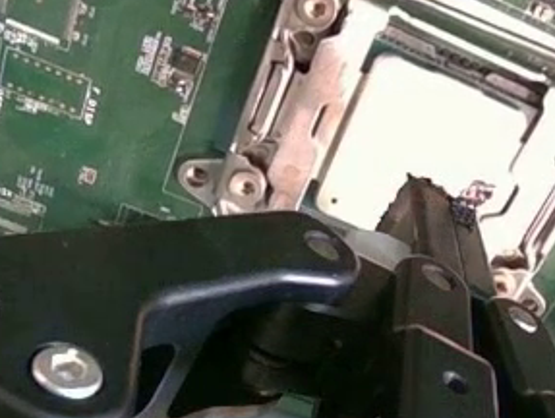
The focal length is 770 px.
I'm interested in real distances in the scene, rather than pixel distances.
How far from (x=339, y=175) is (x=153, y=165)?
0.048 meters

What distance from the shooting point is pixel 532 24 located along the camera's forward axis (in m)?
0.171

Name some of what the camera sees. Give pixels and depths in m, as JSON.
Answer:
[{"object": "cpu", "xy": [412, 126], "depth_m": 0.177}, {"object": "cover", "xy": [302, 68], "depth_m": 0.179}]

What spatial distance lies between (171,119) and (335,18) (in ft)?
0.157

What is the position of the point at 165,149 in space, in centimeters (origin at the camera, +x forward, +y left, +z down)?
(19.6, 2.7, -1.4)

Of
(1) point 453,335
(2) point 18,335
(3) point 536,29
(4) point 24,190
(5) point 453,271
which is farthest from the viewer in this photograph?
(4) point 24,190

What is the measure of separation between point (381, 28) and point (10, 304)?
11.3cm

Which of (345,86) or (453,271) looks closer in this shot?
(453,271)

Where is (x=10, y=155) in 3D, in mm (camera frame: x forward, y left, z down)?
(202, 66, -13)

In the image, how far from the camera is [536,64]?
17.3 centimetres

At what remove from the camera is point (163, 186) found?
0.657 ft

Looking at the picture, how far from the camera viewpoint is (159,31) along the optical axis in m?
0.183

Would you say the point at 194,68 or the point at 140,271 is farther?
the point at 194,68

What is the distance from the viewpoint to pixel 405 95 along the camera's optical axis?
0.174 m

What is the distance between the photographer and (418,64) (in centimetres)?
17.1

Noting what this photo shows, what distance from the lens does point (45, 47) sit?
189mm

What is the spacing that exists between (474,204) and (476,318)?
2.68 inches

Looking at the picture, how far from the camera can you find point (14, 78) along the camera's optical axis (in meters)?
0.193
